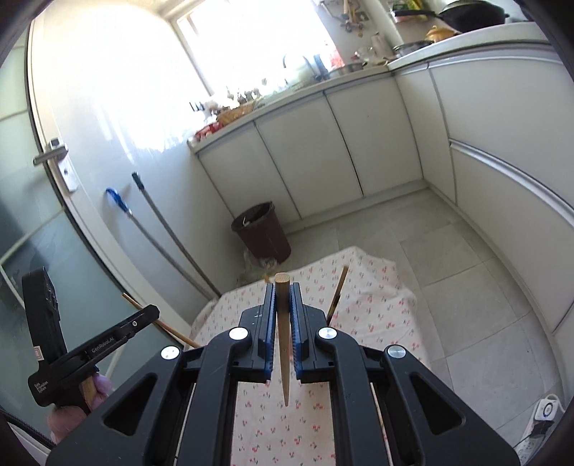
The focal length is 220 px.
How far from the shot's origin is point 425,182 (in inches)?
43.75

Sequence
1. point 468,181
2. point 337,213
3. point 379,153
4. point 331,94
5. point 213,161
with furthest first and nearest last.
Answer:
1. point 337,213
2. point 213,161
3. point 379,153
4. point 331,94
5. point 468,181

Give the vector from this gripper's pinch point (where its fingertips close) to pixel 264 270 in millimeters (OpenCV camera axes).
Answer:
(-97, 139, 1009)

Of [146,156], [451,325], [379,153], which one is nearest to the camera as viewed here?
[451,325]

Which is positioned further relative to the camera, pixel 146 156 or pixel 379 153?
pixel 379 153

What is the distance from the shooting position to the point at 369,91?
88.6 centimetres

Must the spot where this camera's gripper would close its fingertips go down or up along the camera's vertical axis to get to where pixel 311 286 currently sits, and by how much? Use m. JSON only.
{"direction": "down", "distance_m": 0.097}

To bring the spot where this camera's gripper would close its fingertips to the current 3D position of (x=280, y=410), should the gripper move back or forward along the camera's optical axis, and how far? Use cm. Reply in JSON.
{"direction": "forward", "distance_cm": 20.0}

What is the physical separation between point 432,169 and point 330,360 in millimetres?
1212

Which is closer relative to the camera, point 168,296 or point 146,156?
point 168,296

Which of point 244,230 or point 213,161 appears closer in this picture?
point 244,230

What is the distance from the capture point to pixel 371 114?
954mm

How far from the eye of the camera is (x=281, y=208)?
4.343 ft

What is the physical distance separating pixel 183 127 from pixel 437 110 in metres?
1.325

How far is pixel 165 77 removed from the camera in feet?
3.313

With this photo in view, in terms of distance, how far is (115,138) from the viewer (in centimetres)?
64.1

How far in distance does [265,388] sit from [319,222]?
1.088 meters

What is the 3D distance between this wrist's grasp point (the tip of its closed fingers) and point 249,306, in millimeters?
532

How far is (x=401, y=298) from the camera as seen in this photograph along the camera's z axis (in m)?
0.430

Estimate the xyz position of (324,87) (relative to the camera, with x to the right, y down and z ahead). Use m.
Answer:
(0.204, -0.744, 0.903)

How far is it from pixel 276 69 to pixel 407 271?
5.305ft

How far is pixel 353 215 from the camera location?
1283mm

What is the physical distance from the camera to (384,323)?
0.397 meters

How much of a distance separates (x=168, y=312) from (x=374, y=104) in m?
1.278

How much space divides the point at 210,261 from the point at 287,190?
58.3 cm

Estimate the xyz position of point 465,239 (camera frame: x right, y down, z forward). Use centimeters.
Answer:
(78.8, 1.3, 71.2)

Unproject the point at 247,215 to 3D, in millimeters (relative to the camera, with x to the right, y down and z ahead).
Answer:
(-204, -122, 1254)
